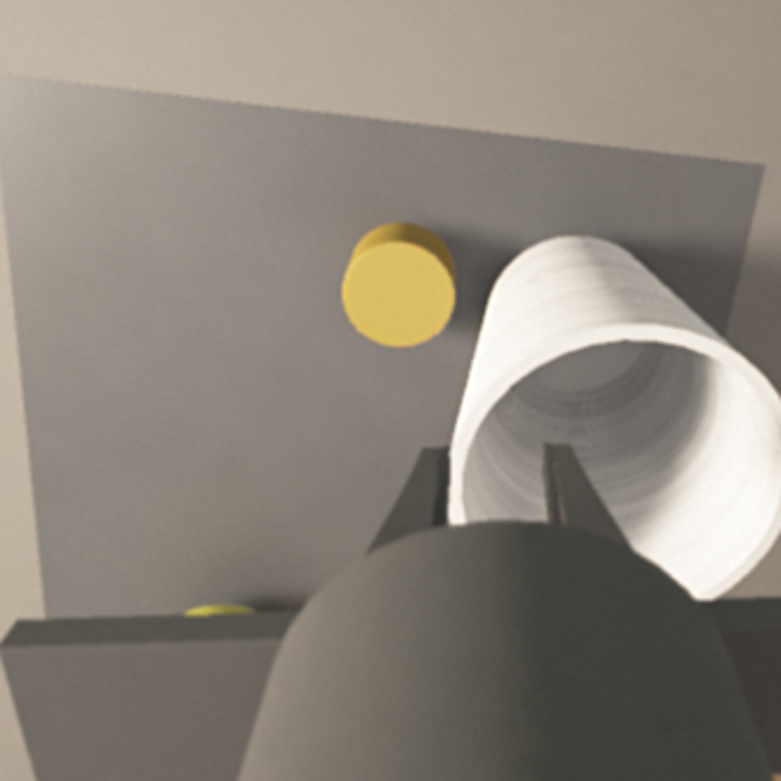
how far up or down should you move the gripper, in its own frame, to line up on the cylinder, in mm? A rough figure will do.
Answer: Looks like 2 millimetres up.
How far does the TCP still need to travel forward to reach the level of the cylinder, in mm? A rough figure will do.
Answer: 96 millimetres ahead.
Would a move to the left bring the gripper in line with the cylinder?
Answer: Yes.
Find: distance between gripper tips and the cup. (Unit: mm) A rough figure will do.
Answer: About 110 millimetres straight-line.
